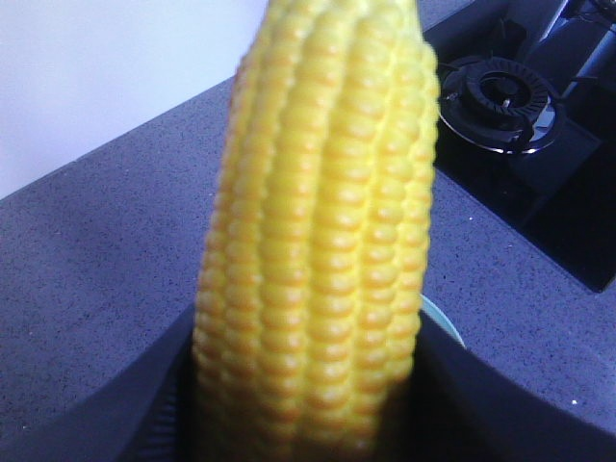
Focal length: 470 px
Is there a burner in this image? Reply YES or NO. YES.
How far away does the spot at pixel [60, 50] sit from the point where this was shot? 46.4 cm.
